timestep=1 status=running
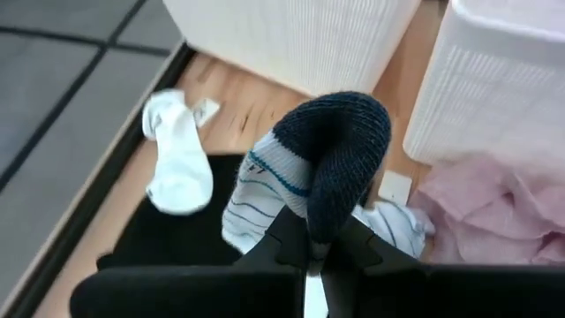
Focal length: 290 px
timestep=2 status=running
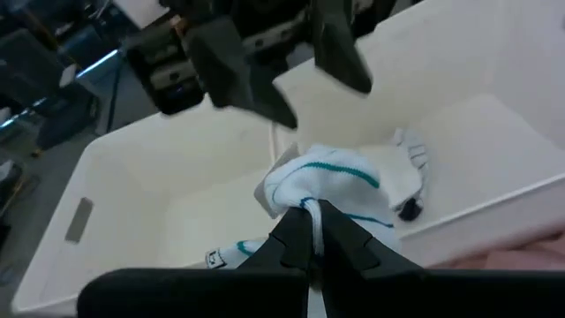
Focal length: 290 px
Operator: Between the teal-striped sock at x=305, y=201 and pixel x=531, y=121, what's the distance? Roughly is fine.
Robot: 519 mm.
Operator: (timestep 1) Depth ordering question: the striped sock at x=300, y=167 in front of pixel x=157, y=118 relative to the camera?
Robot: Yes.
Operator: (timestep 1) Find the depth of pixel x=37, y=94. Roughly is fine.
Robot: 1763 mm.
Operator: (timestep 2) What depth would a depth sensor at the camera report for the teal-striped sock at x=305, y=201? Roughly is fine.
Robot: 98 mm.
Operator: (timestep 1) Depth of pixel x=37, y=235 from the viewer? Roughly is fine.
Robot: 1321 mm.
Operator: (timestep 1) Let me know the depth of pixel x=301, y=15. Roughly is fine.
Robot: 306 mm.
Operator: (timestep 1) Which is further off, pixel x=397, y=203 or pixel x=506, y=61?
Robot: Pixel x=397, y=203.
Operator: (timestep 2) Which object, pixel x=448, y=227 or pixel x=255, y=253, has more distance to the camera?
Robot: Pixel x=448, y=227.
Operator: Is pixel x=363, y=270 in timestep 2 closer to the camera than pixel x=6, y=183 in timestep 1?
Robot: Yes.
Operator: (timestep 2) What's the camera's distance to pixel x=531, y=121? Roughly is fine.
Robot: 443 mm.
